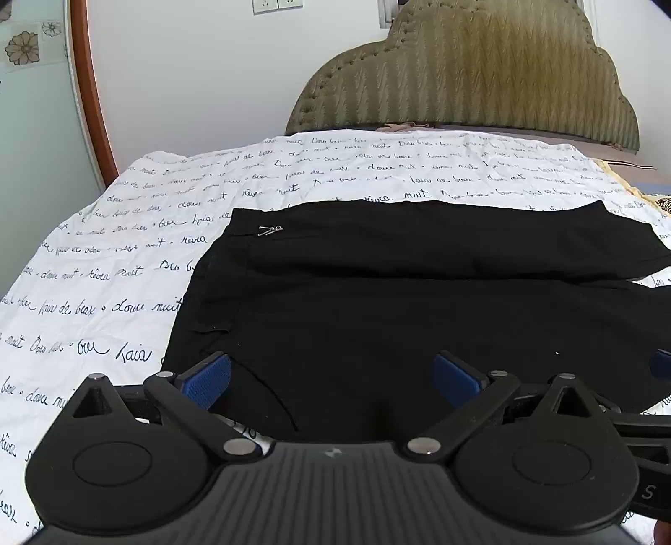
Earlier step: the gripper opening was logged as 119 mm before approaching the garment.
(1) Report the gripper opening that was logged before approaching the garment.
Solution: The logged gripper opening was 119 mm.
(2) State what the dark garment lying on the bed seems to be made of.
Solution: It seems to be made of black woven fabric.
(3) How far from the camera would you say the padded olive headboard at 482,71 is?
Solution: Around 37.8 in.
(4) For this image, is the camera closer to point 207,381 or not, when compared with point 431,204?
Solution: Yes
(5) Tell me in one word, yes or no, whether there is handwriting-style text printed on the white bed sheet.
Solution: Yes
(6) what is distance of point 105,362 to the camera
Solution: Roughly 9.2 in.
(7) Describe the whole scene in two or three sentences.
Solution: A black garment, which looks like a pair of trousers, is laid out on a bed covered with a white sheet printed with cursive writing. A padded headboard stands at the far end against a pale wall. Dark gripper parts with blue pads fill the bottom of the view.
